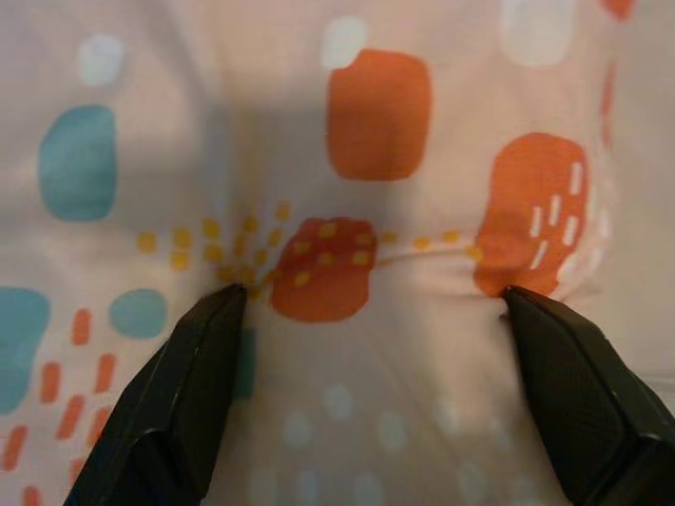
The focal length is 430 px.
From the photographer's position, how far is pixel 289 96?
0.091 meters

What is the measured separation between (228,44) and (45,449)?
0.094m

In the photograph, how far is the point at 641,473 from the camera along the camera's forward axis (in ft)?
0.216

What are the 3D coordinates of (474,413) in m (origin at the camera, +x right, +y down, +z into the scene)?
(0.029, 0.036, 0.092)

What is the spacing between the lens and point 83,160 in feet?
0.297

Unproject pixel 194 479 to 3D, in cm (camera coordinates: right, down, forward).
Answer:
(-2.5, 4.0, 7.4)

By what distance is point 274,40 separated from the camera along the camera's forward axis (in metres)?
0.086

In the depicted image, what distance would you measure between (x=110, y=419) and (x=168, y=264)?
0.140 ft

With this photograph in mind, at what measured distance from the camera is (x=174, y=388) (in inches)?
2.68

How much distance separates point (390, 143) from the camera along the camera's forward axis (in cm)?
9.4

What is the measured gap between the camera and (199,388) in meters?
0.074

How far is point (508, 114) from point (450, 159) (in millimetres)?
20

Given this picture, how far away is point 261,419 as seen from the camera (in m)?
0.092

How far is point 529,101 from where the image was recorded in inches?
3.99

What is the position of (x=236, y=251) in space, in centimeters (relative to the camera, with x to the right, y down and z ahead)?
(-2.3, 0.1, 9.8)

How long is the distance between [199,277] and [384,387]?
0.160ft

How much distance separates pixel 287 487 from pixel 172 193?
6.8 cm

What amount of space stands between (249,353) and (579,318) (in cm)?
7.0
